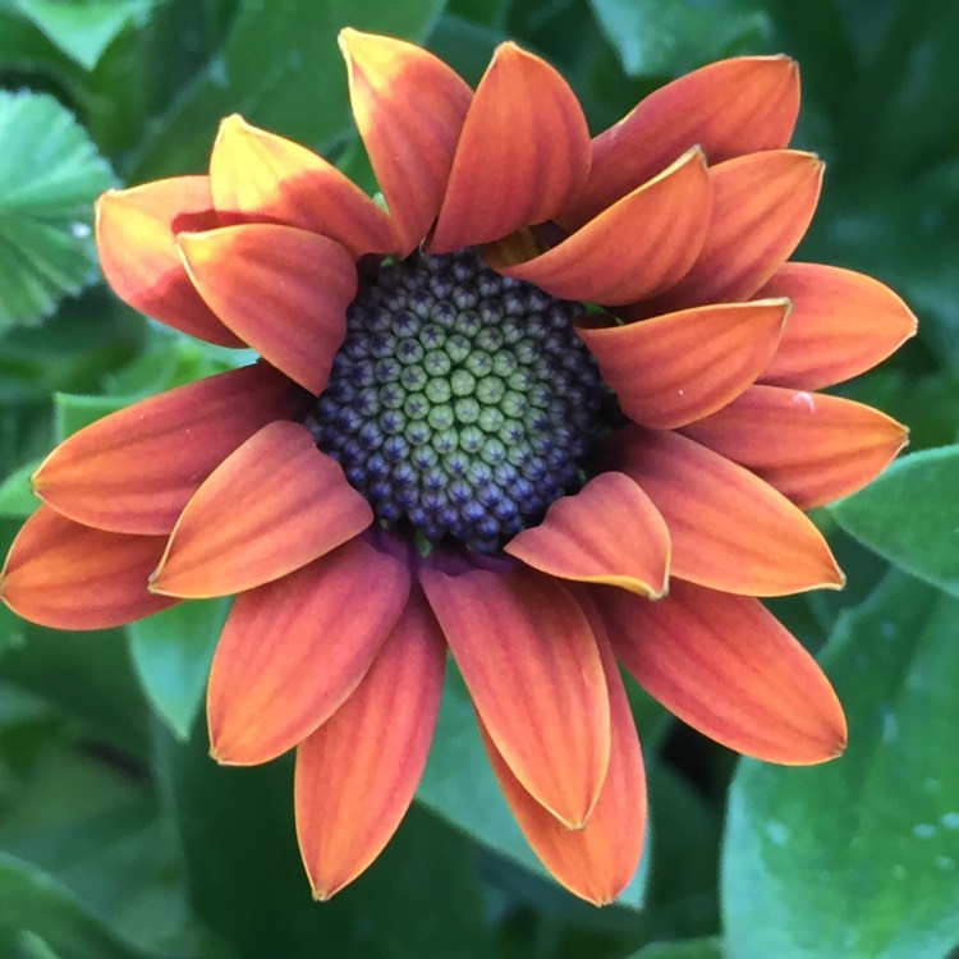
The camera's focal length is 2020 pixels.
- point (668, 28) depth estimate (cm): 13.3
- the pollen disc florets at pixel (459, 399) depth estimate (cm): 11.8
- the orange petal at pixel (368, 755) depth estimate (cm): 10.4
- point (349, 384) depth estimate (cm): 11.6
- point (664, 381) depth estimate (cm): 10.6
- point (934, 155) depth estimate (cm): 16.0
